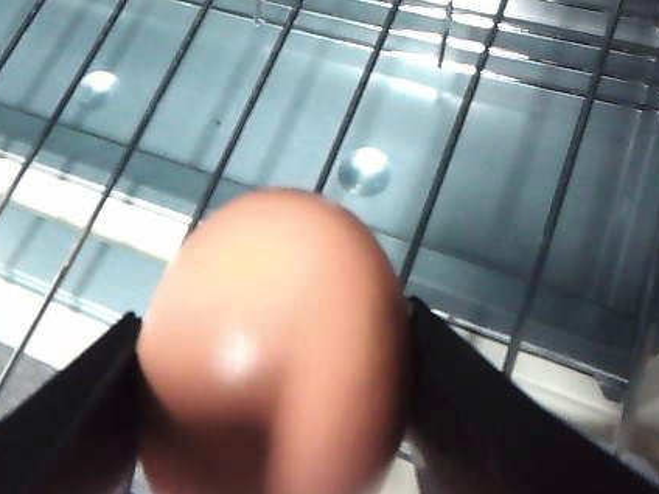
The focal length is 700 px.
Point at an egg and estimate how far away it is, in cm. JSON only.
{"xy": [272, 348], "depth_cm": 9.3}
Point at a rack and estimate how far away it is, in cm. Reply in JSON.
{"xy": [564, 5], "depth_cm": 23.6}
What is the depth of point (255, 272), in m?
0.10
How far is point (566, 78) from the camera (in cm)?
22.7
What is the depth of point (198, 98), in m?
0.25
